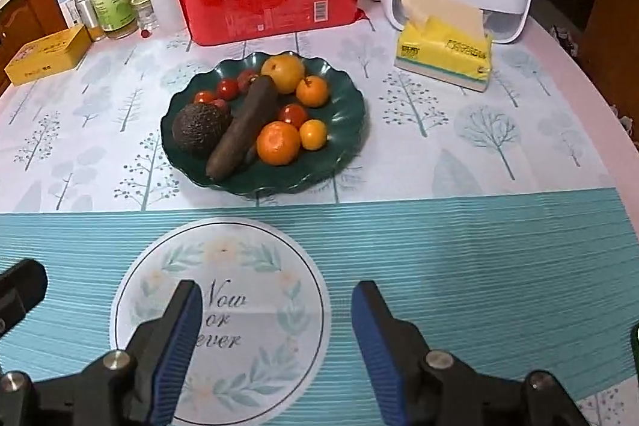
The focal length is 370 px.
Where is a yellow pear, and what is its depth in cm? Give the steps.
Pixel: (283, 73)
Endpoints: (271, 56), (299, 84)
Size in the image = sqrt((299 - 271)^2 + (84 - 56)^2) = 40 px
Actual size: about 4.9 cm
Depth = focal length * actual size / size in the image = 370 * 4.9 / 40 = 45.3 cm
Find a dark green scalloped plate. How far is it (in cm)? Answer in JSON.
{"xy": [344, 133], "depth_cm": 39.0}
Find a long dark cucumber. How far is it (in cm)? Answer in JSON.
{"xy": [244, 130], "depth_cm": 36.7}
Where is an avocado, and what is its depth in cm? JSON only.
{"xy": [201, 130], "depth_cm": 36.9}
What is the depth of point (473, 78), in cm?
42.9
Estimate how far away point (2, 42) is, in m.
1.26
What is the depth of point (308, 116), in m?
0.40
